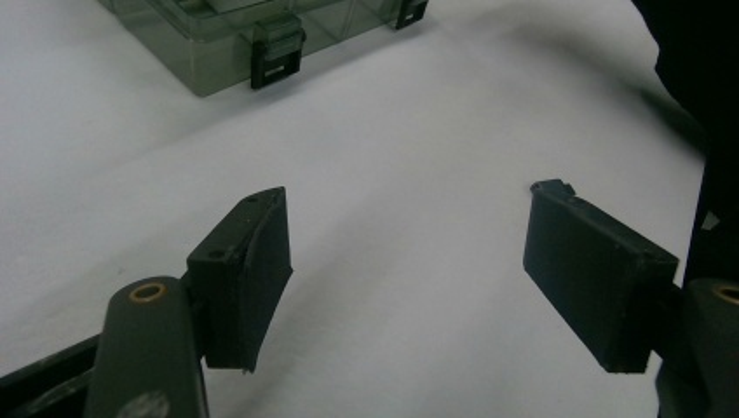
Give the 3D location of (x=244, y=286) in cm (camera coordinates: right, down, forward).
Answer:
(-2.3, 1.4, 7.0)

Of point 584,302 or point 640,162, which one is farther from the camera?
point 640,162

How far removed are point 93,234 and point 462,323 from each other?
140 mm

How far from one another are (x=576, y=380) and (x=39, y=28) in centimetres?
27.6

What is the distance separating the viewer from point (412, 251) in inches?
6.49

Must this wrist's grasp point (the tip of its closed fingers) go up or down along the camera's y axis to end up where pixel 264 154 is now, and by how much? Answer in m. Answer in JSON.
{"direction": "up", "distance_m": 0.026}

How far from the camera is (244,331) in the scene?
7.1 centimetres

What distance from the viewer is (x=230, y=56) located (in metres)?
0.164

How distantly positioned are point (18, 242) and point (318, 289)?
9.7 cm

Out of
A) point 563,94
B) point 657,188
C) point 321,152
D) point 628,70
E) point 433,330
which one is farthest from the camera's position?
point 628,70

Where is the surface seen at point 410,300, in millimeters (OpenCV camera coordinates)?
(16, 37, 152)

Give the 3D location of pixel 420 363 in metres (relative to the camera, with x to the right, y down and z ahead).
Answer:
(0.019, 0.057, 0.140)

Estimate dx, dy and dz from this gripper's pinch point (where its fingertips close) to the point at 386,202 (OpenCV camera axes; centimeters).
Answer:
(-0.2, -0.5, 6.3)

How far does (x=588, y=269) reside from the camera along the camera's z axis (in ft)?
0.261

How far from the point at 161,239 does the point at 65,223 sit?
0.030m

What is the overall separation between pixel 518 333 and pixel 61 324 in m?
0.163

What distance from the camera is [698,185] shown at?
274mm

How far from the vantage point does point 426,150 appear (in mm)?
202

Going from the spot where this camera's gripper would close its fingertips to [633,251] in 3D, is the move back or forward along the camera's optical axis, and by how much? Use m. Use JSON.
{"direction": "back", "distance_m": 0.043}

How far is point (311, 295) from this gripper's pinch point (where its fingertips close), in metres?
0.052

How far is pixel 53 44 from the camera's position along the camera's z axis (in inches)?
6.43

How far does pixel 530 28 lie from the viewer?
32.3 cm

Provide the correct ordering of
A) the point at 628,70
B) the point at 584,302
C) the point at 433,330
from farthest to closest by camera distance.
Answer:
the point at 628,70 → the point at 433,330 → the point at 584,302

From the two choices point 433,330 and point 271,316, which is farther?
point 433,330

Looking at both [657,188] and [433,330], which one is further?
[657,188]

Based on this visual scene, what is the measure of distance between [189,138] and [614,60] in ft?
1.203

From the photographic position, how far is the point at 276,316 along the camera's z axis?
0.132m
